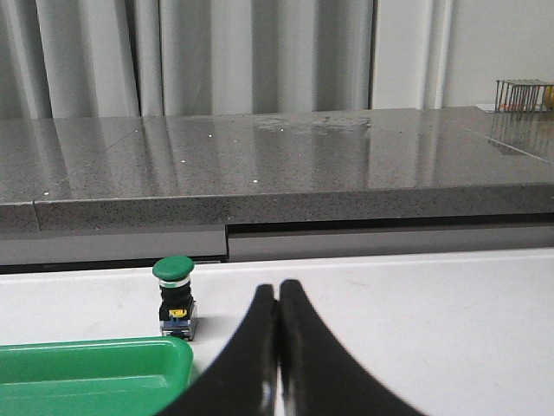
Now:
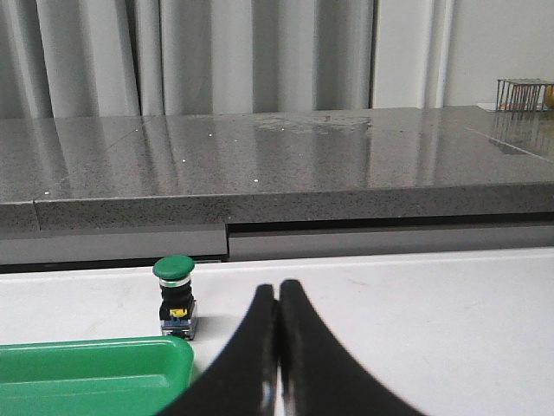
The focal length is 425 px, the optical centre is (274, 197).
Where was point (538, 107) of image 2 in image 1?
[537, 108]
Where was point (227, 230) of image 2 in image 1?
[226, 231]
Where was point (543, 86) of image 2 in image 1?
[542, 87]
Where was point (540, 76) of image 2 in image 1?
[539, 77]
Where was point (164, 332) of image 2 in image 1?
[163, 332]
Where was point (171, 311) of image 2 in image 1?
[171, 312]
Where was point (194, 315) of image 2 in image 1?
[193, 316]
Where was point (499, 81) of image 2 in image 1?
[498, 81]
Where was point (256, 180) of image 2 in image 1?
[255, 181]
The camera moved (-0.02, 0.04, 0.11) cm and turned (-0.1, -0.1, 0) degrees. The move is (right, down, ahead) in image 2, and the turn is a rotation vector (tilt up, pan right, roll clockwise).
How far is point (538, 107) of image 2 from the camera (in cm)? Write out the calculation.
Match in image 1: (537, 108)
Lens distortion: small
Corrected for the turn = (537, 108) rotated by (0.1, 0.1, 0) degrees = (538, 107)
Shift in x = 538 − 538 = 0 px, too small to triangulate
Depth ≈ 101.2 cm
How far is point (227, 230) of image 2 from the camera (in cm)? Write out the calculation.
Match in image 1: (226, 231)
Lens distortion: small
Corrected for the turn = (226, 231) rotated by (0.1, 0.1, 0) degrees = (227, 230)
Shift in x = 227 − 227 = 0 px, too small to triangulate
Depth ≈ 55.3 cm
